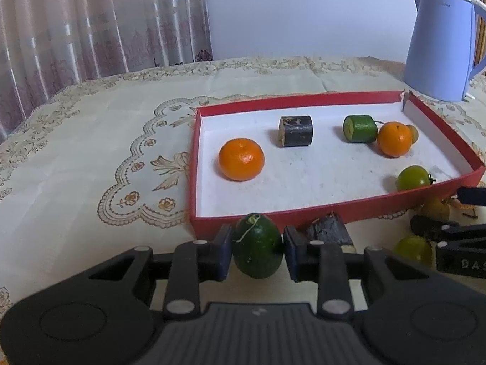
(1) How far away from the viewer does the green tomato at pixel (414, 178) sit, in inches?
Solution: ~8.6 in
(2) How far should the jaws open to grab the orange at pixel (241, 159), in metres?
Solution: ~0.045 m
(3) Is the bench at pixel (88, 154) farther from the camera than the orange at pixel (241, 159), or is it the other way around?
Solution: the bench
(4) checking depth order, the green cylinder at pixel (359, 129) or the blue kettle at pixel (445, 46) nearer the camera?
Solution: the green cylinder
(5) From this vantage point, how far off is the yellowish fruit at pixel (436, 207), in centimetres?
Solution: ~19.4 cm
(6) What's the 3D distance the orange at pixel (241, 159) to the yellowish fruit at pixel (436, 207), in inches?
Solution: ~7.3 in
